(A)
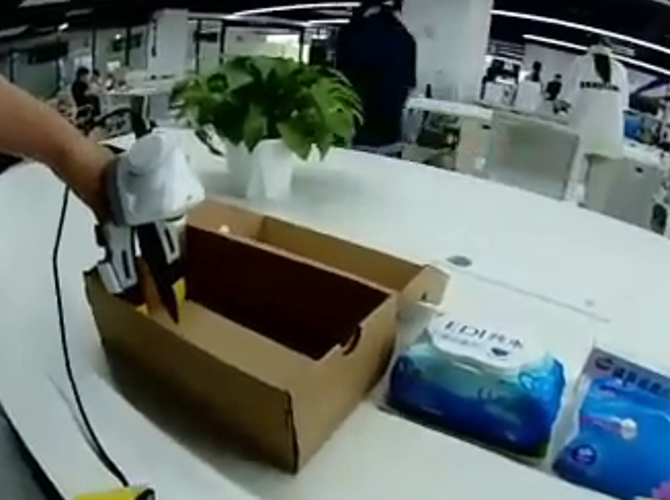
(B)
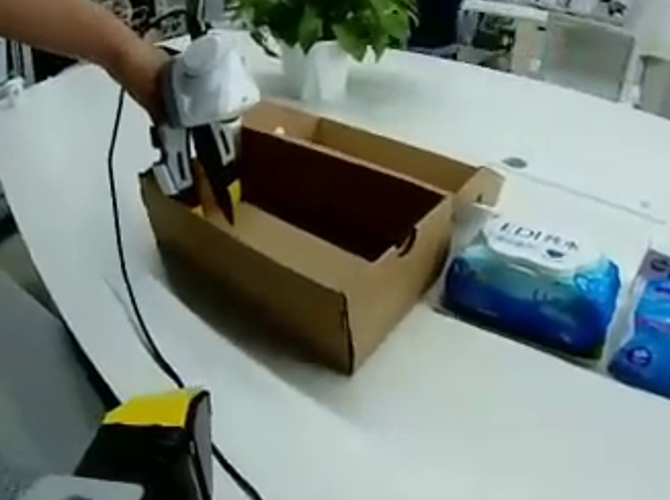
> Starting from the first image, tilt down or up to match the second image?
down
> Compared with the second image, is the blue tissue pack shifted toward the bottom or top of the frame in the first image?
bottom
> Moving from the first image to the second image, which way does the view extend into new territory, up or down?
down
